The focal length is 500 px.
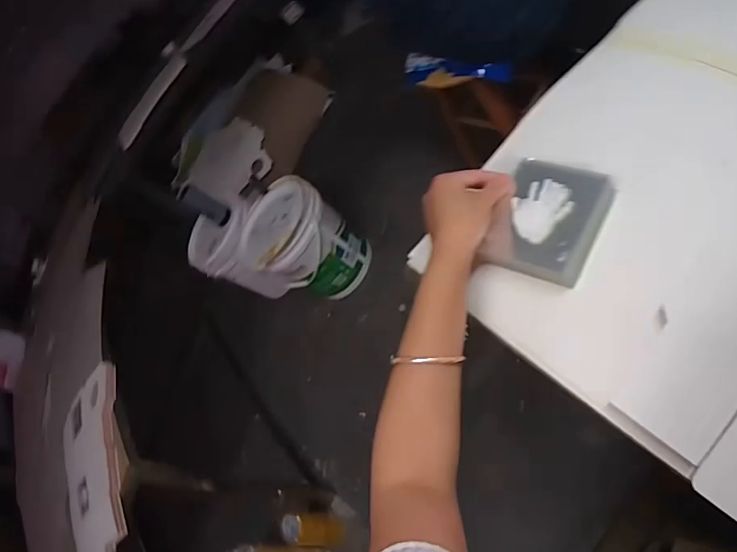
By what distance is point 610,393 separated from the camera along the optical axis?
377 mm

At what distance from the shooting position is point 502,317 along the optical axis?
1.602 ft

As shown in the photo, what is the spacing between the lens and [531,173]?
49.6 cm

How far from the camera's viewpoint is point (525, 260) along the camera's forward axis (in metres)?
0.477

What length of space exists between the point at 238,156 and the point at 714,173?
208.8cm

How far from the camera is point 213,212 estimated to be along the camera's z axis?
1721 mm

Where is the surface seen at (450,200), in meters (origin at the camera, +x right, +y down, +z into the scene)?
(0.077, -0.074, 0.479)

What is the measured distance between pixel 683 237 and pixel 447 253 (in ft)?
0.731

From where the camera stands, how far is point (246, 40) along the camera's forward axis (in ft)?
7.014

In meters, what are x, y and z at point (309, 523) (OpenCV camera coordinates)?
(-0.233, 0.726, 1.395)

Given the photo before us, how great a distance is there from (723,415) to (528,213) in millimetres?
271

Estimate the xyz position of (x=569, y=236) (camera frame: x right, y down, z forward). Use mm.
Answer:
(188, -40, 443)

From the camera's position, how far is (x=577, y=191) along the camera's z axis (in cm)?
45.1

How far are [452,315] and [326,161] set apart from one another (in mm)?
1806

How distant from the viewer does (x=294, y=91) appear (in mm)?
2288

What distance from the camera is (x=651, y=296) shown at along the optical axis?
38.7cm
